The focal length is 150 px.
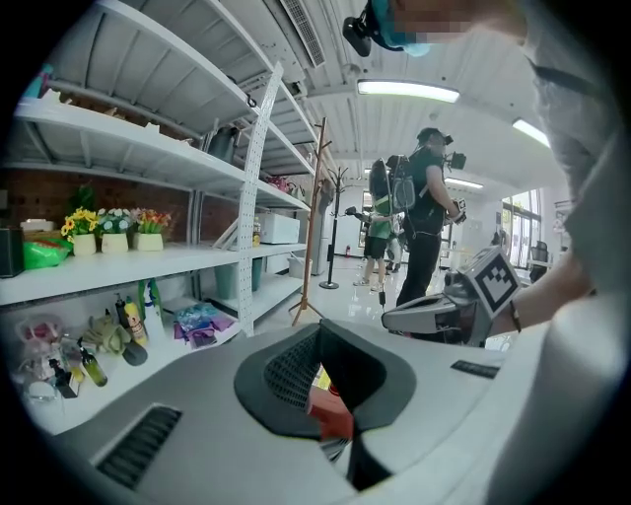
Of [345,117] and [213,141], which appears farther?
[345,117]

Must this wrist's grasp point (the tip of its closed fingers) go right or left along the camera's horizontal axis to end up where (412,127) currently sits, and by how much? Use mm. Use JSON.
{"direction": "right", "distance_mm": 1709}

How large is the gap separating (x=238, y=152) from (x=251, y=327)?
1505mm

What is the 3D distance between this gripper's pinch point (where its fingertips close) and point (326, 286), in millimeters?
1987

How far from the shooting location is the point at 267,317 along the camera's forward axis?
120.6 cm

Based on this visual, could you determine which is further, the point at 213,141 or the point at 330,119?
the point at 330,119

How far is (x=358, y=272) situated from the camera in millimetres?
3162

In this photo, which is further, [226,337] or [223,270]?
[223,270]

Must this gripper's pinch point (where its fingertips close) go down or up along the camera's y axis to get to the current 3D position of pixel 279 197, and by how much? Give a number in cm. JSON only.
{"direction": "up", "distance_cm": 47.4}

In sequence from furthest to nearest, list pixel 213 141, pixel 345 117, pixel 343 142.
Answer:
pixel 343 142 → pixel 345 117 → pixel 213 141

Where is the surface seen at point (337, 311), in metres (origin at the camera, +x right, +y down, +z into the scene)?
(0.183, 0.576, 1.445)

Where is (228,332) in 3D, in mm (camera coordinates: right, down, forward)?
(-503, 434, 692)

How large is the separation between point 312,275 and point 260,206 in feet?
4.701

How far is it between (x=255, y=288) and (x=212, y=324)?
1.892 feet

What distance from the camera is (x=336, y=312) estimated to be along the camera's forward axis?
1.421 metres

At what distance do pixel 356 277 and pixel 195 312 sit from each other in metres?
2.528

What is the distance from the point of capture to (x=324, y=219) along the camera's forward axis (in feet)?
8.019

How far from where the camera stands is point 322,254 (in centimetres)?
264.3

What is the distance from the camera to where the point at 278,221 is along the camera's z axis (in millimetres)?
1205

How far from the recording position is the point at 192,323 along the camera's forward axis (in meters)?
0.574

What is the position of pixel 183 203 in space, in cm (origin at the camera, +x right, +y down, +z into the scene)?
(-103.2, -38.6, 87.2)

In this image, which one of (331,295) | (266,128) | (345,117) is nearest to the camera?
(266,128)

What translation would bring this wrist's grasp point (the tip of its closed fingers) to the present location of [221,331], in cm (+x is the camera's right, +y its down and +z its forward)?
(-53.5, 36.4, 55.3)

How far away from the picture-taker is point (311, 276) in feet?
8.313

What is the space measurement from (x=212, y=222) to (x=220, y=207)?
16.4 cm

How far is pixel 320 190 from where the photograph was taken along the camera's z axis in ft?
3.487

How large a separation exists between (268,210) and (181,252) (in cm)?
135.7
